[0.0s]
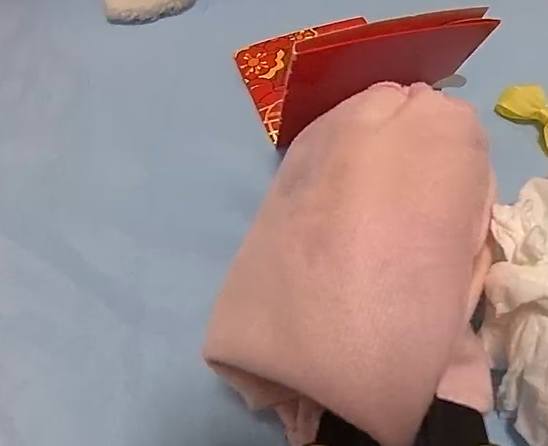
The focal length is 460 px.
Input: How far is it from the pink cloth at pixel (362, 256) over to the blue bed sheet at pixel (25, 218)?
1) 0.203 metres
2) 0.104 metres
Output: 1
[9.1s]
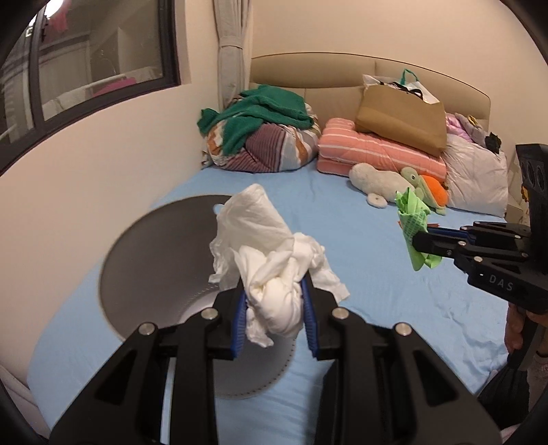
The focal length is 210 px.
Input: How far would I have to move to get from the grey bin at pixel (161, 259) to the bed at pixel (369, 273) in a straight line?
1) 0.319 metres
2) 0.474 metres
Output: 2
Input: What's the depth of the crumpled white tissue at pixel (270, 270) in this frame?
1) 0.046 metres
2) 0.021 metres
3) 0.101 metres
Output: 3
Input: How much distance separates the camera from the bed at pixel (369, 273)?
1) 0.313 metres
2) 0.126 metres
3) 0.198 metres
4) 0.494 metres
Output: 4
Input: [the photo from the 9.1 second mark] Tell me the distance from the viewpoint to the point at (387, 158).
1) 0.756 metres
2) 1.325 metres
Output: 1
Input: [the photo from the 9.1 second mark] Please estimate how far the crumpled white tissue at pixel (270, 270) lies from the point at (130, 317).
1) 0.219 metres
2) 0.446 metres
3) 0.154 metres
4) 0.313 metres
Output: 1
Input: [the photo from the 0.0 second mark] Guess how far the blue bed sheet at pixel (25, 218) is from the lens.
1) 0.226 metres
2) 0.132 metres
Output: 1
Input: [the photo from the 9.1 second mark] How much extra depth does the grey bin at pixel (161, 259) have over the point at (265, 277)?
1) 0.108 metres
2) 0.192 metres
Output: 2
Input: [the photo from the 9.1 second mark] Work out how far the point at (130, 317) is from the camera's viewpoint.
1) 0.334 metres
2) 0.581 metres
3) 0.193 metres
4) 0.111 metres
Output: 3
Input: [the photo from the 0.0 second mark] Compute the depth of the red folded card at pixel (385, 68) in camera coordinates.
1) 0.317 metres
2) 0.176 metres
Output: 2
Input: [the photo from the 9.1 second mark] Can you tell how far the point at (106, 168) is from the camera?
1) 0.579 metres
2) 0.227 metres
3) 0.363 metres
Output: 1
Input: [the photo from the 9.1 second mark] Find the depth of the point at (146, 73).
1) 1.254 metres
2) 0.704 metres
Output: 2
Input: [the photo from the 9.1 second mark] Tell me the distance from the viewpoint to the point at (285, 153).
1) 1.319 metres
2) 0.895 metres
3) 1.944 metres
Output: 2
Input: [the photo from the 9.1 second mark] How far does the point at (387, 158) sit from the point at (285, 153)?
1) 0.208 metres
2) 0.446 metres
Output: 2
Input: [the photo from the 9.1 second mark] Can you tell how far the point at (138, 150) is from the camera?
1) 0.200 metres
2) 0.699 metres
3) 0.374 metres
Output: 2
